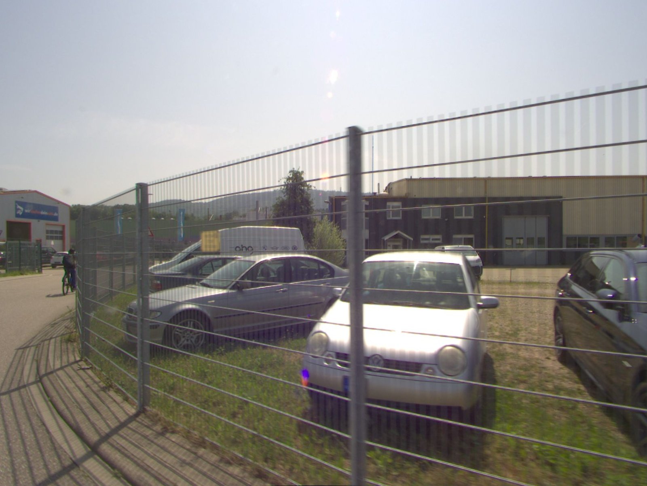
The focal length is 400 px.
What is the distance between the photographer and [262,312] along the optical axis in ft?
20.8

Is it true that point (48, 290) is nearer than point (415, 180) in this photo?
Yes

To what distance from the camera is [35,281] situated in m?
18.5

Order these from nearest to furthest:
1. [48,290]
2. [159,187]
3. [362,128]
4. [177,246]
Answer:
[362,128]
[177,246]
[159,187]
[48,290]

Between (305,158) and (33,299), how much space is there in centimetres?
1340

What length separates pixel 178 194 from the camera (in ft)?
10.8

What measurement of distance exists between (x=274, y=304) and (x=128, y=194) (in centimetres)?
308

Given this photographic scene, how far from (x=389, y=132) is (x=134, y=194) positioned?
2.91m

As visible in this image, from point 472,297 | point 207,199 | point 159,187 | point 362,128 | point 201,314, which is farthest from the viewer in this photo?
point 201,314

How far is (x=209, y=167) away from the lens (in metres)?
2.91

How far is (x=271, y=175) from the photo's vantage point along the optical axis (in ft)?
8.32

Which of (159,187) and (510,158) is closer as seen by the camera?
(510,158)

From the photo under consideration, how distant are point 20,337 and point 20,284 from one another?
12.4m

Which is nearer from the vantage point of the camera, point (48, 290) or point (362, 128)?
point (362, 128)

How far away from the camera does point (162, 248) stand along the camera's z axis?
3.44 m

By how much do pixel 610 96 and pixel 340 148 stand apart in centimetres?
118

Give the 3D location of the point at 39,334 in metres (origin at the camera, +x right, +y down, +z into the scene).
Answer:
(-5.43, 1.67, 7.39)

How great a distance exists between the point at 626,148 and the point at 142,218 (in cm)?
359

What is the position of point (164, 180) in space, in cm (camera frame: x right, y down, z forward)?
(-136, -52, 336)

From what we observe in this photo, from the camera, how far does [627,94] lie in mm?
1585

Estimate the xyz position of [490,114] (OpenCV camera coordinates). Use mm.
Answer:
(717, -528, 1741)

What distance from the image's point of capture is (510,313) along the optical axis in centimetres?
1002

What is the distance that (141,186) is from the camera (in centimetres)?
368
